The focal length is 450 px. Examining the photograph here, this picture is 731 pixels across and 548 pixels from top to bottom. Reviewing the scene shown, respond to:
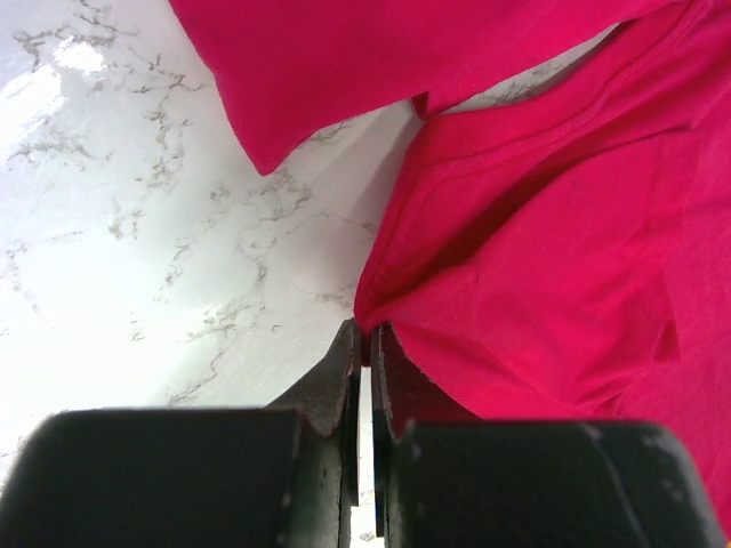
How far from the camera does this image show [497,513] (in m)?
0.029

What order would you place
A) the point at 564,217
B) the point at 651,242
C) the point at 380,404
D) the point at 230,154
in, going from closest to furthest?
the point at 380,404 < the point at 230,154 < the point at 564,217 < the point at 651,242

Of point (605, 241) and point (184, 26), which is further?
point (605, 241)

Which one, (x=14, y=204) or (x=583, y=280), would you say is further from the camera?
(x=583, y=280)

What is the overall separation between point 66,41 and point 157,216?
54mm

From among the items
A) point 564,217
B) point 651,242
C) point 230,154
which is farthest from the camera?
point 651,242

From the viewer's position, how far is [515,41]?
142mm

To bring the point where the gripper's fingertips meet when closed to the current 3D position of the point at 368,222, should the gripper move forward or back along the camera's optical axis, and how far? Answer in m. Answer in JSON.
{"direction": "forward", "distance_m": 0.036}

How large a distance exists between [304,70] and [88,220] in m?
0.083

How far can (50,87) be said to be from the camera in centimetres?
12.6

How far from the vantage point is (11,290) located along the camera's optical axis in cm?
13.8

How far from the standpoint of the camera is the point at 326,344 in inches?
7.71

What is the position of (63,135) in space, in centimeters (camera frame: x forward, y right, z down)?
(13.1, -9.1, -4.2)

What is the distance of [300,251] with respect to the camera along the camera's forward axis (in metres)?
0.177

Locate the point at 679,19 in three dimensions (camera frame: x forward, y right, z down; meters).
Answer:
(0.204, 0.141, -0.118)

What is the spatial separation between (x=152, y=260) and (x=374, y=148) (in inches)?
3.60

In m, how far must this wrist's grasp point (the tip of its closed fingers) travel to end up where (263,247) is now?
0.053

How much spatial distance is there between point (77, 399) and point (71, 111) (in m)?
0.097

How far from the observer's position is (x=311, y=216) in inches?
6.83

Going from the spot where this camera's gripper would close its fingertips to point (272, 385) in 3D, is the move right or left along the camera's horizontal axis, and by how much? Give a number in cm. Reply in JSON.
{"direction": "left", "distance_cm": 4.1}

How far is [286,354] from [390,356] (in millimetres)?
92

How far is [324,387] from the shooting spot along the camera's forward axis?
8.9 cm

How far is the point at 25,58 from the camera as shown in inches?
4.80

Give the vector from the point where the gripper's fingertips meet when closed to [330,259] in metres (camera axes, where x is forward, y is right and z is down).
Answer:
(0.034, -0.015, -0.025)

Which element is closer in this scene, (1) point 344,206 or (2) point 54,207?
(2) point 54,207

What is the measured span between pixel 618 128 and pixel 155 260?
0.217 meters

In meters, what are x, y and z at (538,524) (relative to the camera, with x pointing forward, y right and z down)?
(0.029, 0.011, 0.016)
